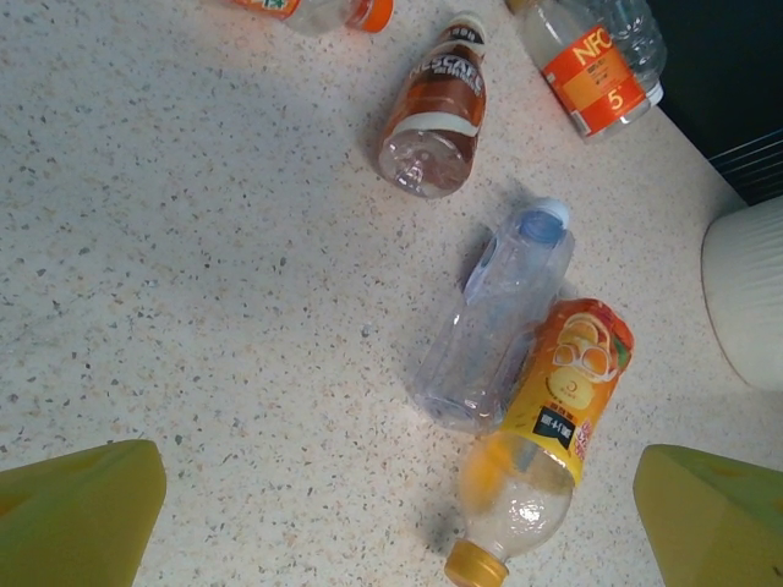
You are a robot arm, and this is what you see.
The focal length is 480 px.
- Considering only horizontal position, should the orange juice bottle at (x=551, y=428) be moved right or left to be centred in the frame?
- Left
- From the camera's view, does the orange-labelled bottle at (x=593, y=67) sit left or right of the gripper?
- Right
- The orange-labelled bottle at (x=593, y=67) is the target. Which way does the brown-labelled bottle at (x=439, y=110) have to move in the image to reach it, right or left?
- Right
- The orange-labelled bottle at (x=593, y=67) is the goal; which way does the orange juice bottle at (x=551, y=428) move relative to the camera: farther or closer?
- Farther
- Does the orange juice bottle at (x=551, y=428) need to move down or up in the image so that it reaches the brown-labelled bottle at (x=439, y=110)?
- Up
